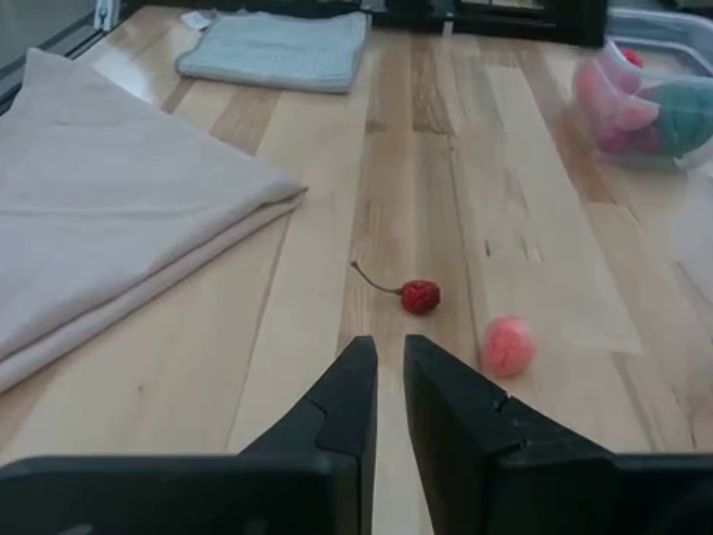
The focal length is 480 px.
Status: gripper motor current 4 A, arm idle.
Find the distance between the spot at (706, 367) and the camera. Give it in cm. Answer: ~27 centimeters
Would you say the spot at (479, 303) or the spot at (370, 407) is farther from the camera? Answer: the spot at (479, 303)
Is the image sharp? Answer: No, it looks slightly soft and hazy.
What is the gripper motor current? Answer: 4 A
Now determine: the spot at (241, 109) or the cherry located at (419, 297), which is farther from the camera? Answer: the spot at (241, 109)
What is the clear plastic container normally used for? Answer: It is normally used for holding or storing small items.
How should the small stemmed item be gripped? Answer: Gently, by its round body.
